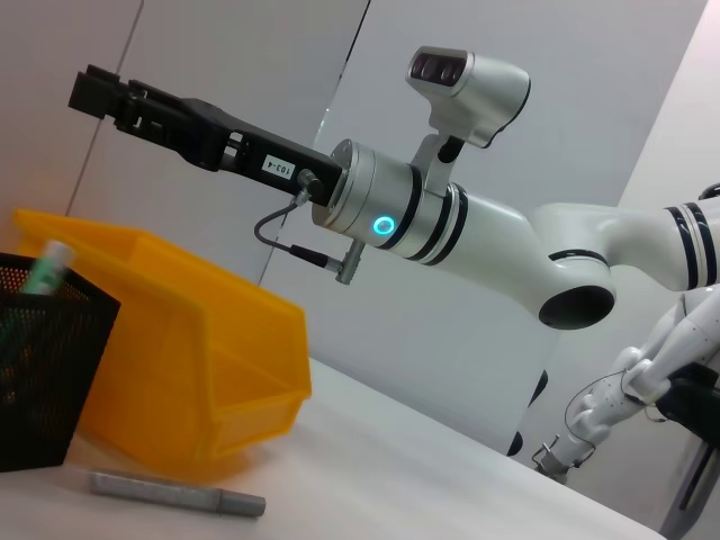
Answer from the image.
Please identify which of pixel (x=716, y=173) and pixel (x=408, y=107) is nearest the camera. pixel (x=408, y=107)
Please identify which of pixel (x=223, y=91) and pixel (x=323, y=124) is nearest the camera. pixel (x=223, y=91)
Please identify which of pixel (x=698, y=168) and pixel (x=305, y=482) is nearest the camera. pixel (x=305, y=482)
Estimate depth: pixel (x=523, y=452). 251.7cm
How much distance lies between pixel (x=698, y=168) and pixel (x=305, y=482), point to point? 220.9cm
